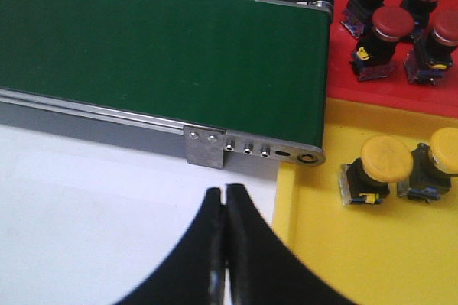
How much should the claw move across and up or down to aim at the yellow tray near (398, 251) in mm?
Answer: Slide 143 mm right and 149 mm down.
Should the hand be moved left or right to match up with the yellow button near (387, 159)?
Answer: Right.
Which of these is nearer to the robot's fingertips: the red tray near (446, 98) or the metal bracket near (203, 142)?
Answer: Nearer: the metal bracket
Report the distance the yellow tray near (398, 251) lies ahead of the fingertips along the gripper's heading. Report lengths in mm.
Answer: That'd be 160 mm.
Can you tell how far the yellow button near (387, 159) is from the camera in mm?
Answer: 277 mm, roughly.
